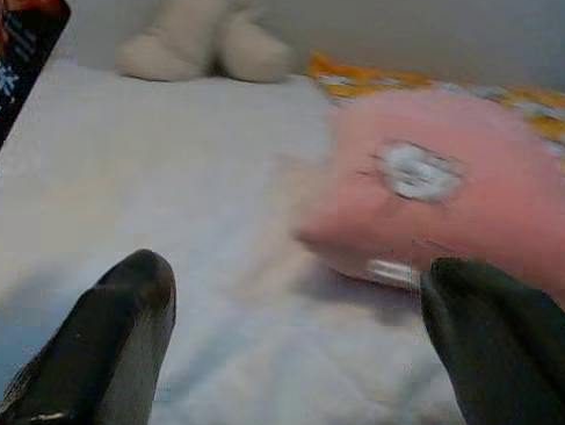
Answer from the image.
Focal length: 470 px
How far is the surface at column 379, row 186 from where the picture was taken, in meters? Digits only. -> 0.439
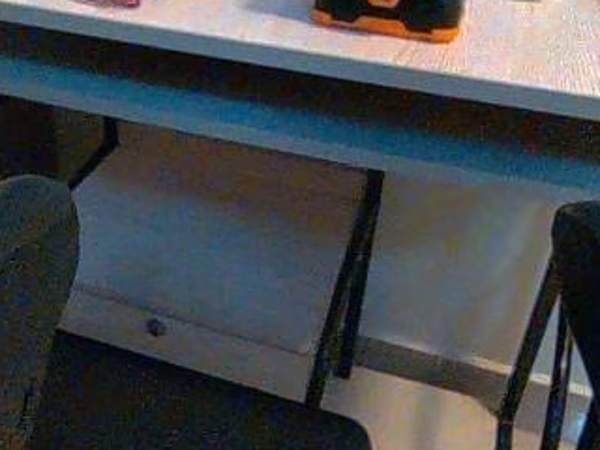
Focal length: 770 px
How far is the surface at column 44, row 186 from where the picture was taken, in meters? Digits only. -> 0.091
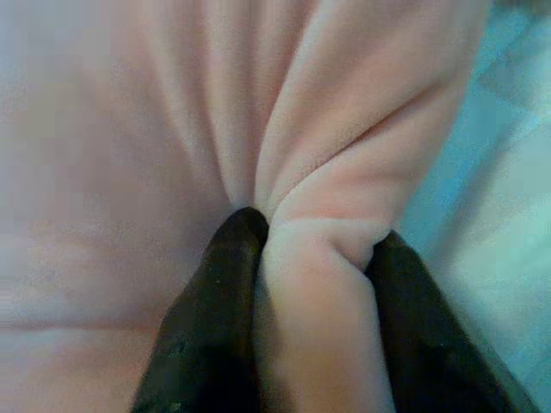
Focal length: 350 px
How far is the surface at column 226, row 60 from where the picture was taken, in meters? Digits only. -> 0.077
